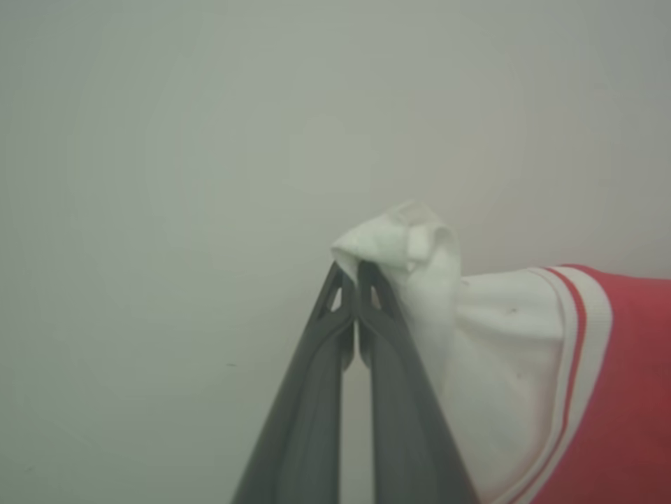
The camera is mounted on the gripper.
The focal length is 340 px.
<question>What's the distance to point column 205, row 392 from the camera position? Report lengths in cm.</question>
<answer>30.9 cm</answer>
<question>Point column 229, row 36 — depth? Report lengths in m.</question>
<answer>0.234 m</answer>
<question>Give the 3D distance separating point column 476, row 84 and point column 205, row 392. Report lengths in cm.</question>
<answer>33.1 cm</answer>
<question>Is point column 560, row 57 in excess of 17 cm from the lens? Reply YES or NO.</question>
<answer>YES</answer>
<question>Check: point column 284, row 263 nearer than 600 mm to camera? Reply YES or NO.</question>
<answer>YES</answer>
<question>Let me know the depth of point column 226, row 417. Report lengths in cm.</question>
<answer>31.5 cm</answer>
